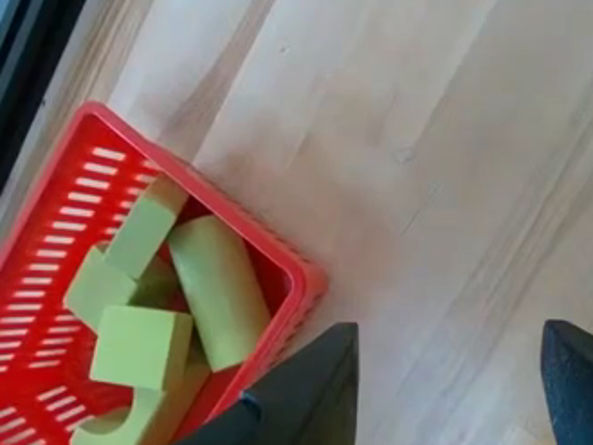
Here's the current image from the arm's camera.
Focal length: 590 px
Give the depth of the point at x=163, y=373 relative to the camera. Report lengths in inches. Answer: approximately 9.0 inches
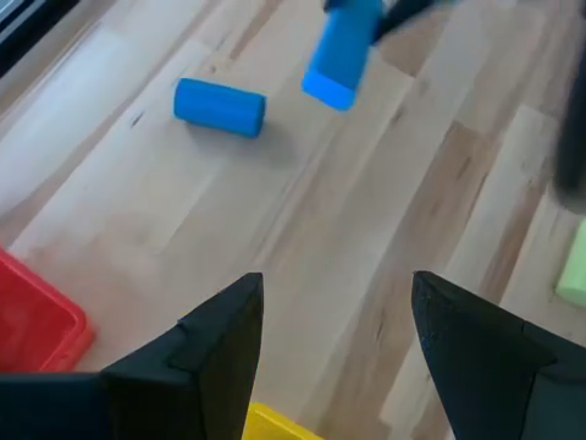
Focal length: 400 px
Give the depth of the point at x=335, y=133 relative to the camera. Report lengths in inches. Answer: approximately 12.2 inches
